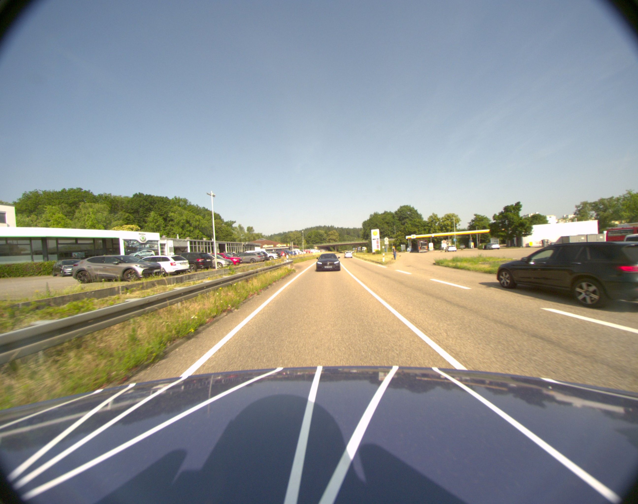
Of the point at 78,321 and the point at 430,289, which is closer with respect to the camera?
the point at 78,321

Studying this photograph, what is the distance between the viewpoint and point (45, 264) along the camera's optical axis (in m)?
21.5

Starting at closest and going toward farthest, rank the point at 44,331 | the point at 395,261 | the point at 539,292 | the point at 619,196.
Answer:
1. the point at 44,331
2. the point at 539,292
3. the point at 395,261
4. the point at 619,196

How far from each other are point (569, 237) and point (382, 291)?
5830 centimetres

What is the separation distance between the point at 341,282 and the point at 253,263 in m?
16.9

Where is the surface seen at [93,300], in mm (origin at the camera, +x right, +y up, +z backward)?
(-8675, -1750, -8588)

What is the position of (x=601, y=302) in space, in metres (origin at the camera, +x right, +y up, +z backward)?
(6.72, -1.15, -5.36)

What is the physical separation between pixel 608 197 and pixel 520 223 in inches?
2572

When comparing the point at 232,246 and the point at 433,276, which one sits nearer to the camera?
the point at 433,276

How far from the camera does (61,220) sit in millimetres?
58785

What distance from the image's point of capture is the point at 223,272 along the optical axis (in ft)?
58.4

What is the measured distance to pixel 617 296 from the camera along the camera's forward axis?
4.93 m

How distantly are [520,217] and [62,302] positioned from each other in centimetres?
6459

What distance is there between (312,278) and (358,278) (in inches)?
113

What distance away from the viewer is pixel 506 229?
48946mm

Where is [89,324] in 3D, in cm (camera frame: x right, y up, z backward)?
(-344, -104, -334)

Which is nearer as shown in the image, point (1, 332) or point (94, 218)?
point (1, 332)

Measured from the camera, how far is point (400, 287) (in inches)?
394

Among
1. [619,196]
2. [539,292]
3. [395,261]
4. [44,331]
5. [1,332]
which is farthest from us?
[619,196]

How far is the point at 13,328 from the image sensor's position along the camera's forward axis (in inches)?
110

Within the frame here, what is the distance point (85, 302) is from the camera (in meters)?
8.24

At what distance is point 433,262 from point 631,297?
2133 cm

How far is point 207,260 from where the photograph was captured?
733 inches
